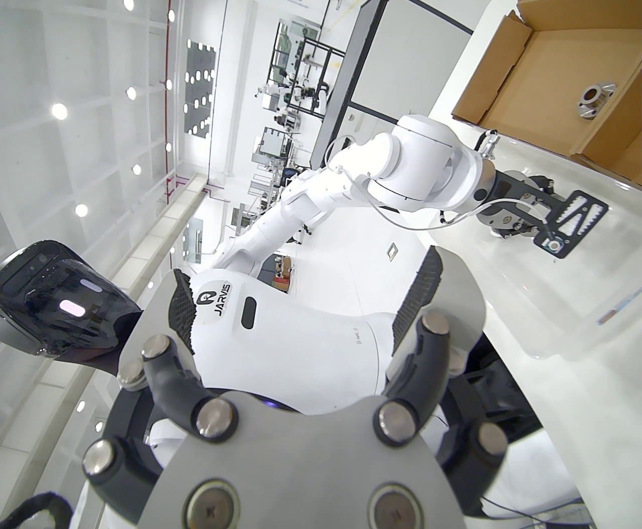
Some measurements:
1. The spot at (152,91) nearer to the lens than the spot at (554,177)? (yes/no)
no
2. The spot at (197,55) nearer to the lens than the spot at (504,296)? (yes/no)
no
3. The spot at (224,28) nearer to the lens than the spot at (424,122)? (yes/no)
no
